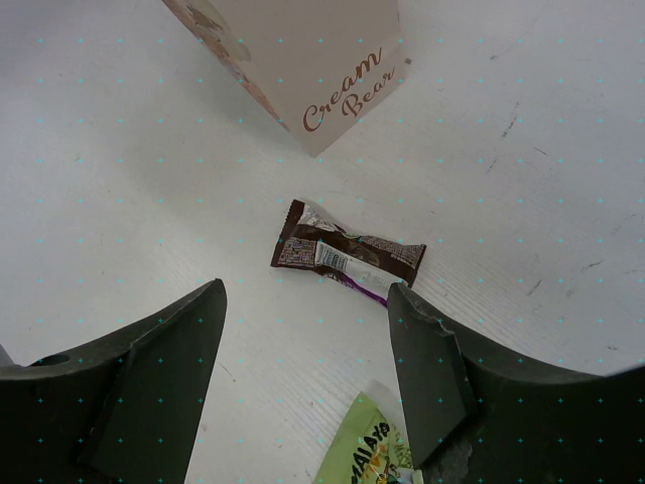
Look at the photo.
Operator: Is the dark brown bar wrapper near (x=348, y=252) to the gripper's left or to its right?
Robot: Right
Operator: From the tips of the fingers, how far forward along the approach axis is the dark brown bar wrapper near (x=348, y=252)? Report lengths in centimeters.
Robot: 11.3 centimetres
